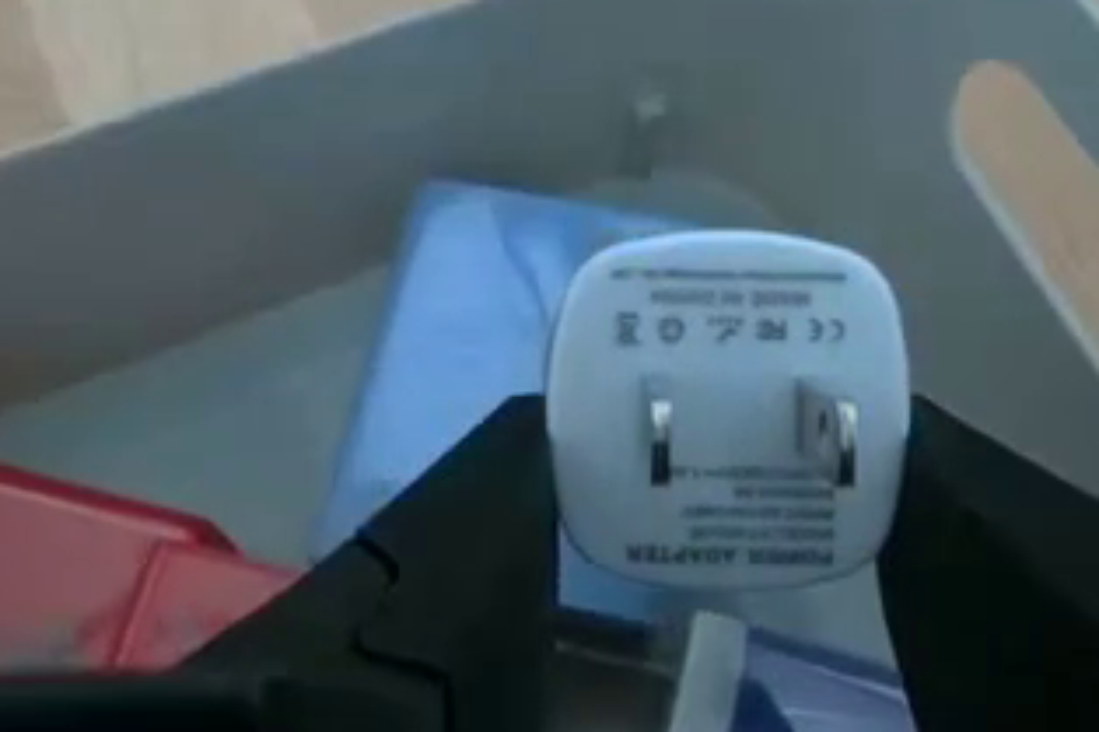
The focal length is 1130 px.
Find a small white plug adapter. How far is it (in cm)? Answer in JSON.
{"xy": [729, 394], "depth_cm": 9.4}
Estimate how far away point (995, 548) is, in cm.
7.5
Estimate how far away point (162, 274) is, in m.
0.161
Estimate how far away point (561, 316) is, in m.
0.096
